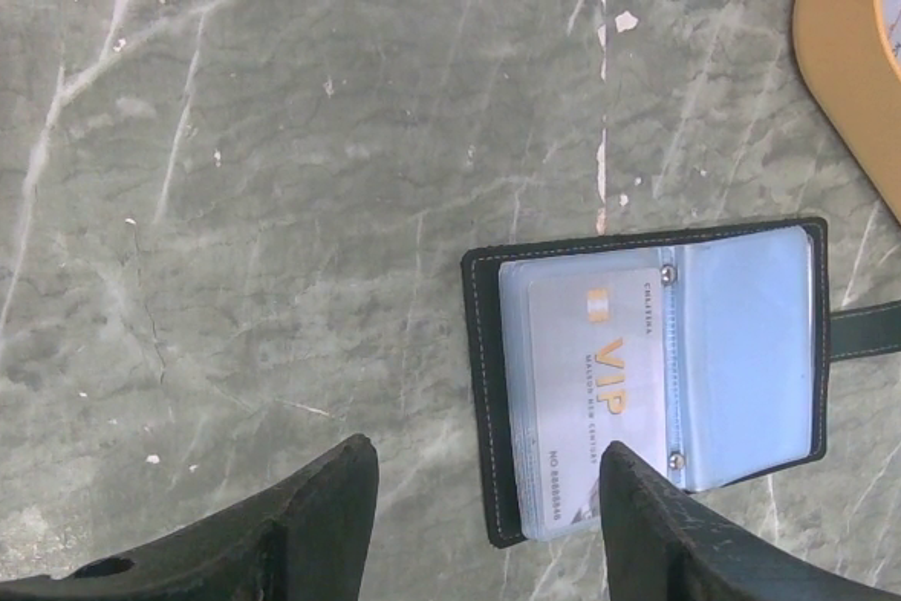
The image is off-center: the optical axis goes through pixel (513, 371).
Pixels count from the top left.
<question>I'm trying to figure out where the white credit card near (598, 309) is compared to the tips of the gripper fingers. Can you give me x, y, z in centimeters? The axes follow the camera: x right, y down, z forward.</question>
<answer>[3.5, -3.8, 7.6]</answer>
